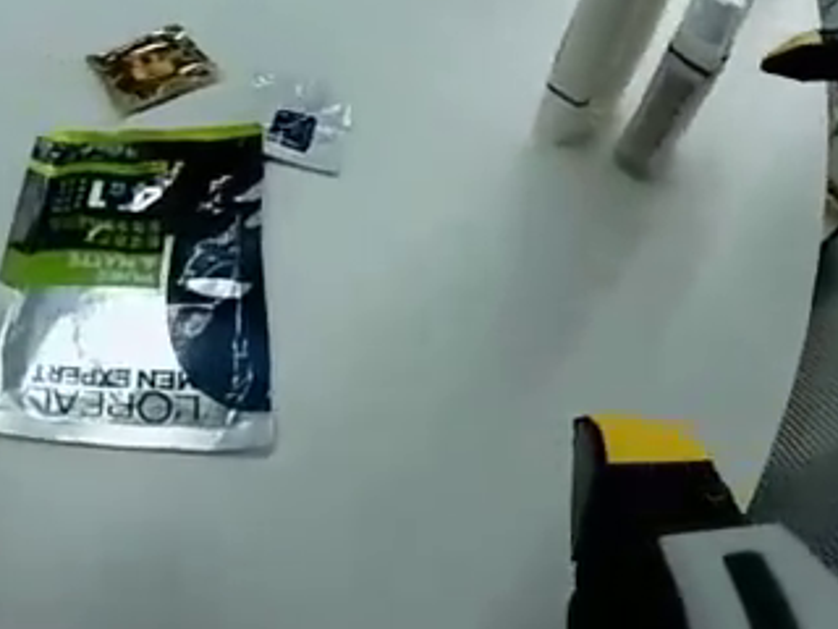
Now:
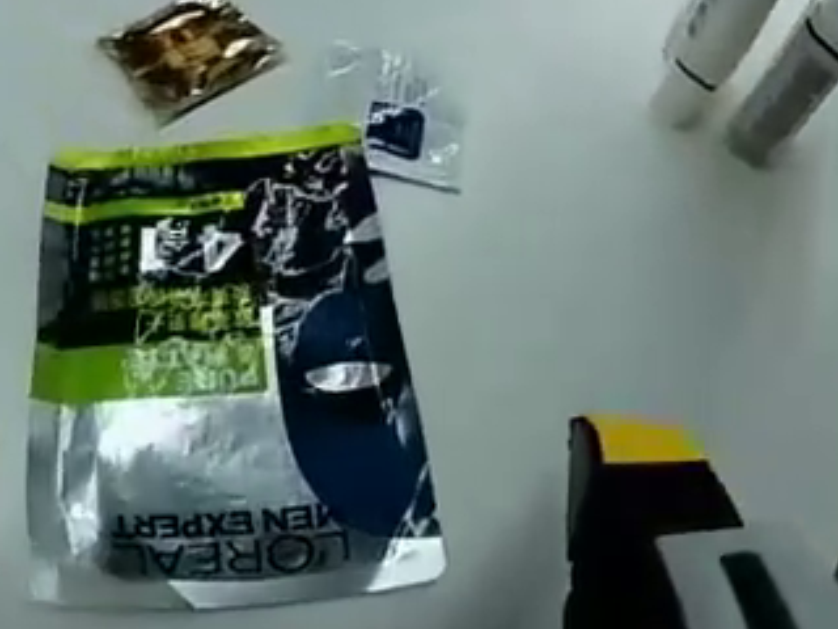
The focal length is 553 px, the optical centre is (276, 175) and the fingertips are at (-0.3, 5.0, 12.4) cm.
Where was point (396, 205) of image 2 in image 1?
[280, 180]
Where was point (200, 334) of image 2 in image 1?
[120, 248]
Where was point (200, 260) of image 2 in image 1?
[130, 203]
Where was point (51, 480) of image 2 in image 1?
out of view
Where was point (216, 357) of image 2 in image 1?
[127, 264]
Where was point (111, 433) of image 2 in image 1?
[44, 310]
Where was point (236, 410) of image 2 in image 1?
[134, 301]
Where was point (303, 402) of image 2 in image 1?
[183, 303]
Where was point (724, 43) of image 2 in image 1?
[584, 64]
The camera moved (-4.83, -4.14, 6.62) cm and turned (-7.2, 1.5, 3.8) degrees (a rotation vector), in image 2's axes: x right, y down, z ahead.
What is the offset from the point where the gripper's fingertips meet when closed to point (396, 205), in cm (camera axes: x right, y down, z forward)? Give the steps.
Match in image 1: (280, 180)
Lens distortion: small
Corrected for the turn = (280, 180) rotated by (7.2, -1.5, -3.8) degrees = (263, 110)
Disparity in x = 263 - 396 = -133 px
Pixels from centre = 263 - 276 = -13 px
Depth = (focal length × move right - pixels from centre × move ahead) / disparity = (553 × (-4.83) - (-13) × 6.62) / (-133) = (-2670.99 - (-86.06)) / (-133) = -2584.93 / (-133) = 19.4 cm
Right of the camera = (x - centre x) × depth / focal length = (396 - 276) × 19.4 / 553 = 4.2 cm
Down from the camera = (y - centre y) × depth / focal length = (205 - 175) × 19.4 / 553 = 1.1 cm
From the fingertips = (right, down, depth) - fingertips = (4.2, 1.1, 19.4) - (-0.3, 5.0, 12.4) = (4.5, -3.9, 7.0) cm
Between the fingers? no
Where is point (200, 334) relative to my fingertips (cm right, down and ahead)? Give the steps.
Match in image 1: (120, 248)
Lens distortion: small
Corrected for the turn = (120, 248) rotated by (7.2, -1.5, -3.8) degrees = (109, 189)
Disparity in y = 189 - 334 = -145 px
Pixels from centre = 189 - 175 = 14 px
Depth = (focal length × move down - pixels from centre × move ahead) / disparity = (553 × (-4.14) - 14 × 6.62) / (-145) = (-2289.42 - 92.68) / (-145) = -2382.1 / (-145) = 16.4 cm
Right of the camera ≈ -2.3 cm
Down from the camera ≈ 4.9 cm
From the fingertips = (right, down, depth) - fingertips = (-2.3, 4.9, 16.4) - (-0.3, 5.0, 12.4) = (-2.0, -0.1, 4.0) cm
Between the fingers? no
